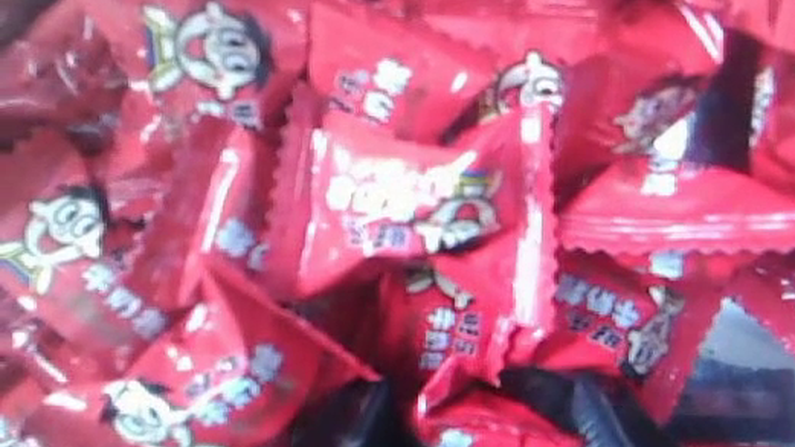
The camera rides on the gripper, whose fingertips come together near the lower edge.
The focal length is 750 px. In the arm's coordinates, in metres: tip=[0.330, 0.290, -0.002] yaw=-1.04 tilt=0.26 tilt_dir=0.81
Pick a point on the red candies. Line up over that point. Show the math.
Red candies: pixel (414, 206)
Going straight down, the gripper lands at: (482, 427)
Error right in the image ~ -0.009 m
Error up in the image ~ 0.036 m
Image right, in the arm's axes = (cos(yaw), sin(yaw)) = (cos(-1.04), sin(-1.04)) = (0.506, -0.862)
Image up, in the arm's axes = (-sin(yaw), cos(yaw)) = (0.862, 0.506)
Move = error right * image right + error up * image up = -0.009 * (0.506, -0.862) + 0.036 * (0.862, 0.506) = (0.026, 0.026) m
New position = tip + move = (0.330, 0.290) + (0.026, 0.026) = (0.356, 0.316) m
Length of the move = sqrt(0.026**2 + 0.026**2) = 0.037 m
Lined up before moving (within 0.02 m)? 0.037 >= 0.02, so no
